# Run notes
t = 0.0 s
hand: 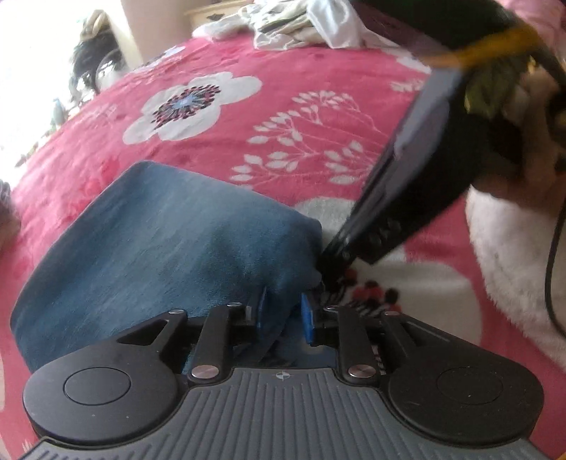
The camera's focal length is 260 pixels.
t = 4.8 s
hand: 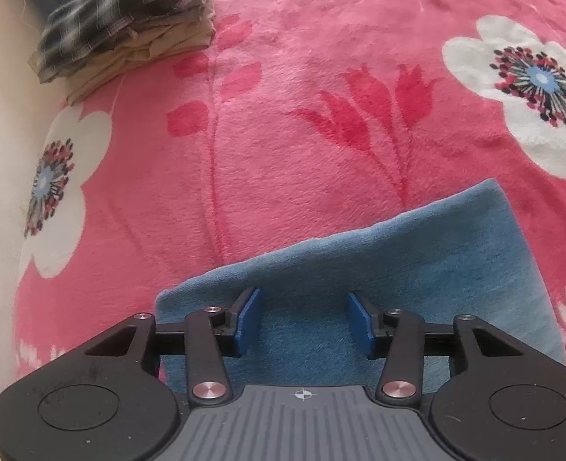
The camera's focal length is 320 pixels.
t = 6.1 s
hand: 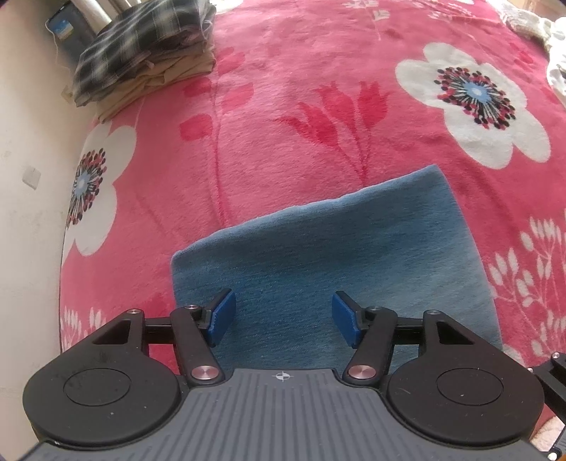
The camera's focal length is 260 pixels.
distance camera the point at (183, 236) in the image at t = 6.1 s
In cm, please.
Approx. 23.6cm.
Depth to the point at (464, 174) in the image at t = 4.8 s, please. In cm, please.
Approx. 20.3cm.
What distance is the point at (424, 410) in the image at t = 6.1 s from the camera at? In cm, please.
Approx. 4.2cm.
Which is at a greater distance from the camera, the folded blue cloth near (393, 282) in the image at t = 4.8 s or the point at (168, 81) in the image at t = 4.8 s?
The point at (168, 81) in the image at t = 4.8 s.
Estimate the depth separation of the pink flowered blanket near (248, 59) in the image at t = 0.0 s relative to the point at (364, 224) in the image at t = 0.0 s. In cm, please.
Approx. 34.8cm.
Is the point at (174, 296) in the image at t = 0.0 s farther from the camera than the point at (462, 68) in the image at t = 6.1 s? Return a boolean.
False
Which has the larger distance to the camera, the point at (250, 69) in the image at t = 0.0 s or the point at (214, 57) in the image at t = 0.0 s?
The point at (214, 57) in the image at t = 0.0 s.
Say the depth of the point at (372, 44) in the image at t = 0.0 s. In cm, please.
Approx. 41.7cm.
